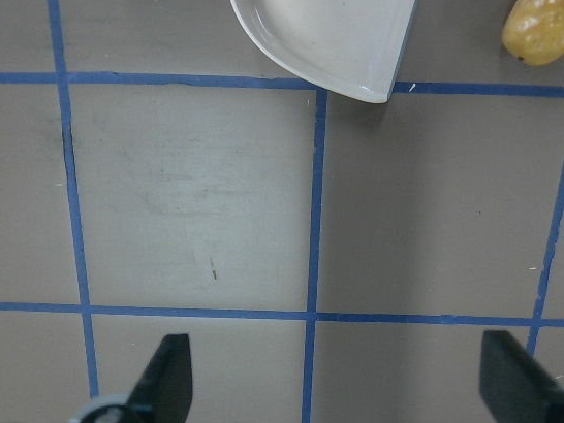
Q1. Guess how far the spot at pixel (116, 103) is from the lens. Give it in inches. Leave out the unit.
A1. 17.8

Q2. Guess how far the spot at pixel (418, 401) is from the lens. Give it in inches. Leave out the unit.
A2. 21.0

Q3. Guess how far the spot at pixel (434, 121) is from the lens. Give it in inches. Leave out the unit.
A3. 17.5

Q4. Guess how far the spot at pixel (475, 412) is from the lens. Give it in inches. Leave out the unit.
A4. 21.0

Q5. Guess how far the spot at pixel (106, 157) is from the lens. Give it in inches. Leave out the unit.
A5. 18.4

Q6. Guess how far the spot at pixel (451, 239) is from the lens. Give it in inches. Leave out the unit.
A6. 18.8

